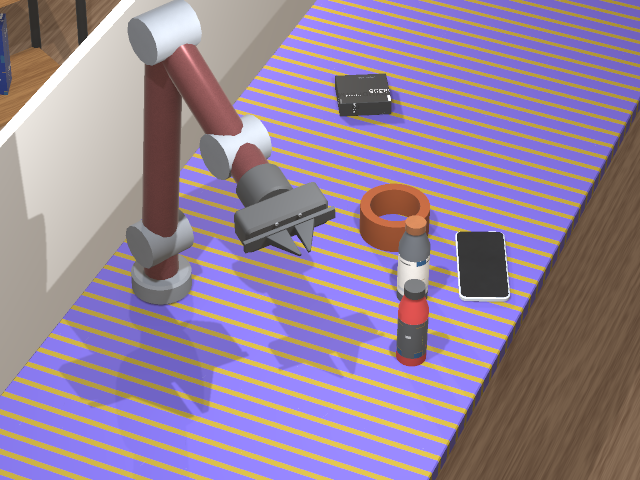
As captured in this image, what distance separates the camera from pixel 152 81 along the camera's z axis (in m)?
2.921

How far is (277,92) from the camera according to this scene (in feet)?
11.772

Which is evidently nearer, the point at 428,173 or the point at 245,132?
the point at 245,132

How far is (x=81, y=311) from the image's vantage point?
3.164 metres

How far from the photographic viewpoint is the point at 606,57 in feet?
12.067

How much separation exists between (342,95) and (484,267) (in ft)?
1.501

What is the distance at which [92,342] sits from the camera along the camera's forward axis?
122.58 inches

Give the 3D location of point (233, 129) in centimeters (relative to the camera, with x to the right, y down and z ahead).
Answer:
(-11.7, -14.9, 292.9)

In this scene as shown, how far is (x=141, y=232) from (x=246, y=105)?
0.517 m

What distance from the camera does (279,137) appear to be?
3493 mm

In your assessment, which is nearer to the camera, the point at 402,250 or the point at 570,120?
the point at 402,250

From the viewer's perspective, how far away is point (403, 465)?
2.933 m

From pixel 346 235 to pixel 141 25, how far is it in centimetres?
59.5

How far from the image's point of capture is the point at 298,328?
10.309 ft

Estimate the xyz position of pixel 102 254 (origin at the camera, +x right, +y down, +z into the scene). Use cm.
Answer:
(-36.8, 2.4, 367.2)

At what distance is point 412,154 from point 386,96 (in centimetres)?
12.9
